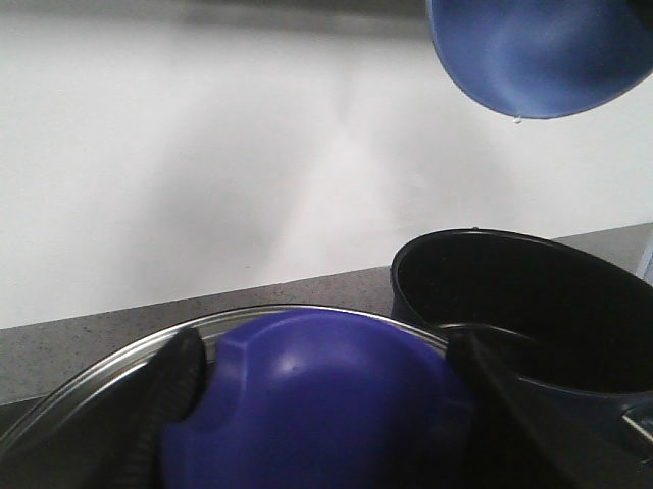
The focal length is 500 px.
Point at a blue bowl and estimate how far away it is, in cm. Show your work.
Pixel: (324, 399)
Opposite edges: (202, 399), (468, 399)
Size in the image = 468 − 202 = 266 px
Physical size ≈ 4.7 cm
Distance from the camera = focal length × physical size ÷ size in the image = 500 × 4.7 ÷ 266 = 8.8 cm
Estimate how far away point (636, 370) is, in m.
0.323
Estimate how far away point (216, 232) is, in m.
0.489
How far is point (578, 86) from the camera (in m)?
0.300
